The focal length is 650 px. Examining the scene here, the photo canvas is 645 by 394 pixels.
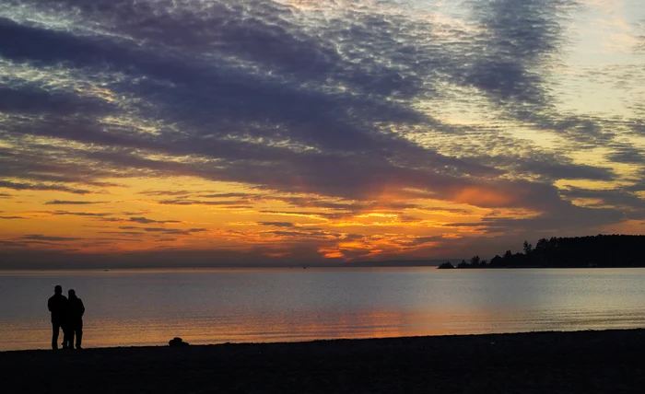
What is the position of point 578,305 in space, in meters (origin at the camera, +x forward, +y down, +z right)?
(70.50, 11.69, 27.60)

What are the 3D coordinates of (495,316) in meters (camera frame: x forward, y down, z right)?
(55.34, 10.11, 14.64)

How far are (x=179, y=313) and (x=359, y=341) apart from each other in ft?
131

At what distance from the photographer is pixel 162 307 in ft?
233

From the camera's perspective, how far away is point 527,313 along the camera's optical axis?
2320 inches

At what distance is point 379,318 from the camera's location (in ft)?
178

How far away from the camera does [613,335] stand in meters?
26.5

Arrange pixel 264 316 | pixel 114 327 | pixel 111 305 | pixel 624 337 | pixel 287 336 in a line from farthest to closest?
pixel 111 305
pixel 264 316
pixel 114 327
pixel 287 336
pixel 624 337

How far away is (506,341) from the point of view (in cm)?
2416

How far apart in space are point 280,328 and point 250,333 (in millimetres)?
4577

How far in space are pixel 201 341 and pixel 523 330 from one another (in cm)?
2093

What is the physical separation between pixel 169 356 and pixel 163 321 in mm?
33421

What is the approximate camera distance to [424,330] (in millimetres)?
43500

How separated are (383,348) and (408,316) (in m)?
35.0

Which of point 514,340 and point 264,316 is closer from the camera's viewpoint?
point 514,340

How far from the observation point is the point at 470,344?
23.4 m

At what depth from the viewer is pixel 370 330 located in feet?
147

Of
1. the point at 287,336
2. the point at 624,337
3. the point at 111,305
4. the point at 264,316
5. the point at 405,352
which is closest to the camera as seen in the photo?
the point at 405,352

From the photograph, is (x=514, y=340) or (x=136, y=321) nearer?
(x=514, y=340)

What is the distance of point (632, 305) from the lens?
6906 centimetres

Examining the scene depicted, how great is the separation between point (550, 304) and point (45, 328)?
5271cm

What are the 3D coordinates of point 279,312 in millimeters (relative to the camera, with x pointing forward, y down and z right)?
(62531, 11072, -4102)

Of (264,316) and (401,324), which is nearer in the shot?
(401,324)
